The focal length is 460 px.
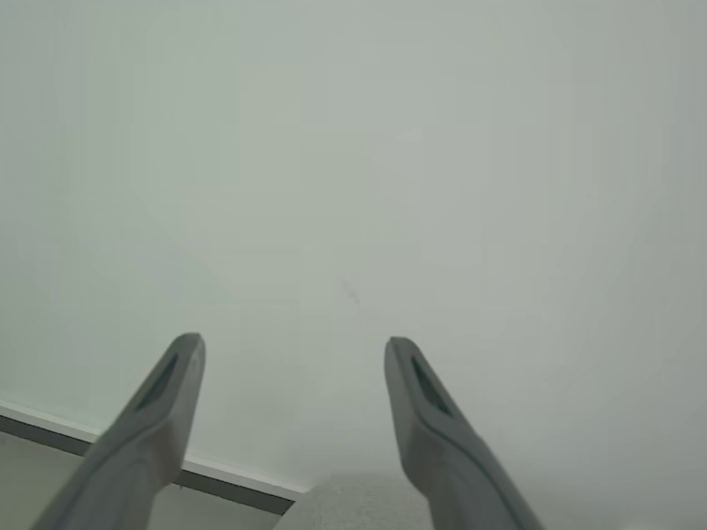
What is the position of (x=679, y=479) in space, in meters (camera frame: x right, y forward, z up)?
(0.496, 0.707, -0.326)

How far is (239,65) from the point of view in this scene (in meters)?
0.571

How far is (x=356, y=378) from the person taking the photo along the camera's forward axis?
685 mm

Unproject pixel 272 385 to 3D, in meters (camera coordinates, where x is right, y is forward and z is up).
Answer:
(-0.127, 0.695, -0.187)

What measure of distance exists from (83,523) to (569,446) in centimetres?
77.9

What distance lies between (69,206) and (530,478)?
2.661ft

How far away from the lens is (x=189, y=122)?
0.591 m

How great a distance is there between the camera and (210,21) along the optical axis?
1.834ft

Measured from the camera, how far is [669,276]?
619 mm

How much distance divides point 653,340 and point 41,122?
87.1 cm

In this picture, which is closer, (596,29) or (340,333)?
(596,29)

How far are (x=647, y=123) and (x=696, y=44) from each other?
8.8 cm

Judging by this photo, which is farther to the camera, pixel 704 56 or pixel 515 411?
pixel 515 411

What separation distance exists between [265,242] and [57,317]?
1.201 feet

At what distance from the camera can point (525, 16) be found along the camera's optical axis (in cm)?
54.8

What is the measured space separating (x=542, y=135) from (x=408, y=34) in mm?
194

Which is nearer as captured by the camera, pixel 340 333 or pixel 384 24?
pixel 384 24

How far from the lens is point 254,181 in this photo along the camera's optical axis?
0.608 meters

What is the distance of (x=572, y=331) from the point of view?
0.648 meters

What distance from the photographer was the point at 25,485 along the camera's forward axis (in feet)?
2.158

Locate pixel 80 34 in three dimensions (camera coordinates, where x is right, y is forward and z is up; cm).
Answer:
(-33.9, 56.3, 28.9)
